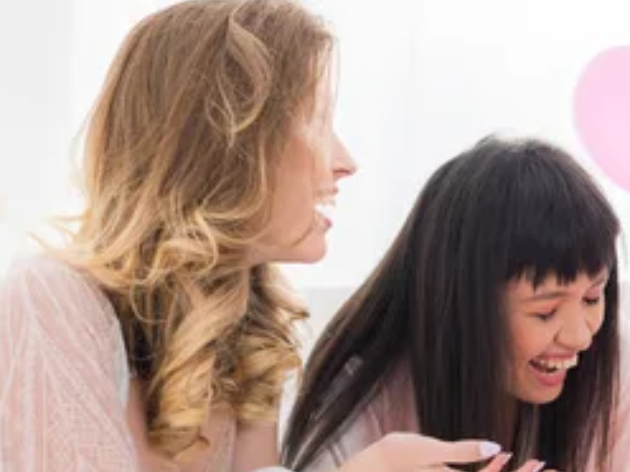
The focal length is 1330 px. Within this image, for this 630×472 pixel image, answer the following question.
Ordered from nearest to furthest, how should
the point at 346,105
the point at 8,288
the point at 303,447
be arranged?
1. the point at 8,288
2. the point at 303,447
3. the point at 346,105

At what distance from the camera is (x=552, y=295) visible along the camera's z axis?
59.6 inches

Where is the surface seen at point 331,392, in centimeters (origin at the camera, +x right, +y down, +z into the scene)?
(2, 19, 167)

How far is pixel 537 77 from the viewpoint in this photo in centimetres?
333

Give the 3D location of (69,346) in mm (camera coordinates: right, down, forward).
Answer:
(-238, 108, 1338)

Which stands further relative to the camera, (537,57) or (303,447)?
(537,57)

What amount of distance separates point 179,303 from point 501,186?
15.8 inches

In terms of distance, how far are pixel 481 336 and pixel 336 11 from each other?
1938 millimetres

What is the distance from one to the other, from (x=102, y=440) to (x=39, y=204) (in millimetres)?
2113

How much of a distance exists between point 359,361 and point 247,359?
0.58 ft

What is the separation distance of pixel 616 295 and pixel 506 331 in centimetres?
19

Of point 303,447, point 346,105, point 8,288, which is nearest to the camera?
point 8,288

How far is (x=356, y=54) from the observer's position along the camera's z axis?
3.34 meters

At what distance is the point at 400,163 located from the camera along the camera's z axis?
3.30m

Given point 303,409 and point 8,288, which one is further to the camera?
point 303,409

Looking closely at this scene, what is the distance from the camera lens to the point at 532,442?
1.64 meters

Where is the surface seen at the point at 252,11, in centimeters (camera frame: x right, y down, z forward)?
(-7, -25, 150)

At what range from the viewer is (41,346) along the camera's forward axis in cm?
133

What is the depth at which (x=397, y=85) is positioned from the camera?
3324 mm

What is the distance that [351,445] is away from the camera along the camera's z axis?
1.65 meters

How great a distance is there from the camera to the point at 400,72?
333cm

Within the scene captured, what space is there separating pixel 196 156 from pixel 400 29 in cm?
199

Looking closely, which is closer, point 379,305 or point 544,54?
point 379,305
